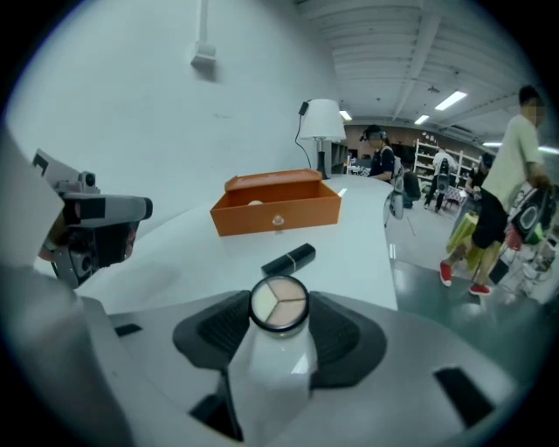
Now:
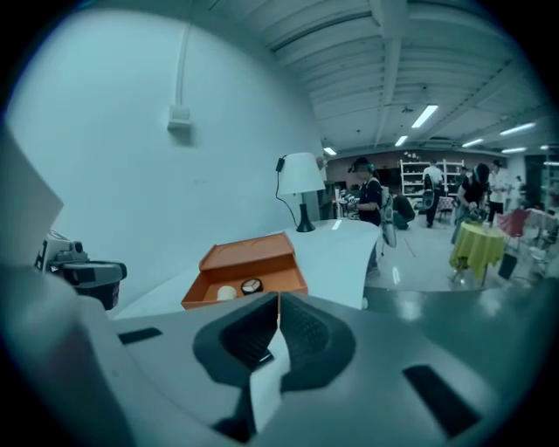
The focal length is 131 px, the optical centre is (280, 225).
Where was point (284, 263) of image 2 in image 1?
[309, 191]
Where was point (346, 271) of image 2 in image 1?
[365, 205]
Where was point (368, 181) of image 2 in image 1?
[381, 149]
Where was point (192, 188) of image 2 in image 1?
[213, 122]
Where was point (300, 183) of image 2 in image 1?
[323, 129]
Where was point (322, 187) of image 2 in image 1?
[343, 136]
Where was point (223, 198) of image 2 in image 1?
[242, 137]
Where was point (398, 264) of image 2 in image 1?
[397, 240]
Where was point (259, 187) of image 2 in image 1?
[277, 133]
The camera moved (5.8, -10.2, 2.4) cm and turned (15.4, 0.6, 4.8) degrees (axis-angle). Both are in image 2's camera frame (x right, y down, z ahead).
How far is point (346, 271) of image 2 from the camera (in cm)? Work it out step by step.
Match in image 1: (365, 205)
Lens distortion: too large to triangulate
Depth ≈ 30.4 cm
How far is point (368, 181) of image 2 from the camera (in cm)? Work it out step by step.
Match in image 1: (381, 149)
Lens distortion: too large to triangulate
Depth ≈ 132.9 cm
